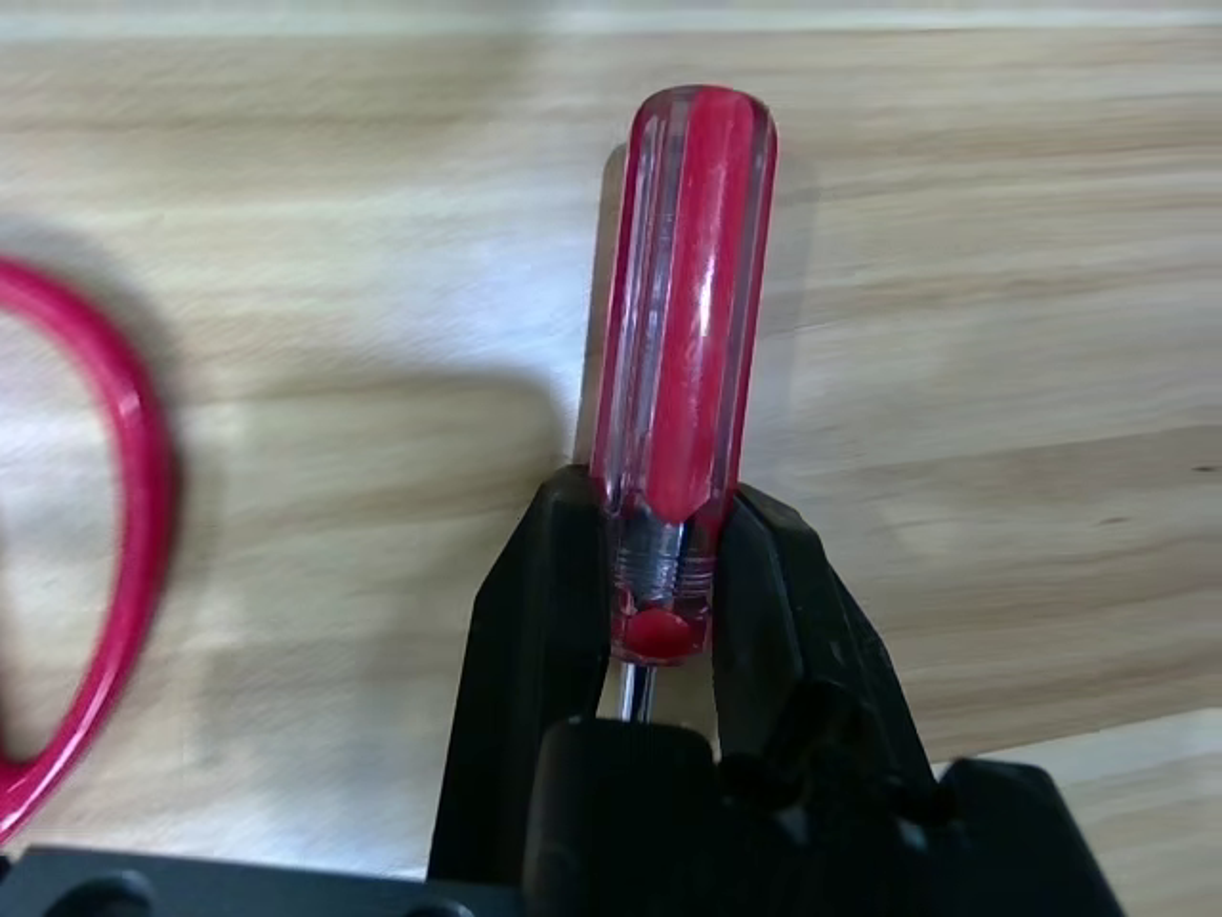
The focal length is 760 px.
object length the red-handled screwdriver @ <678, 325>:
0.08 metres
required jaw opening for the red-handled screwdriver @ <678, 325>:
0.02 metres
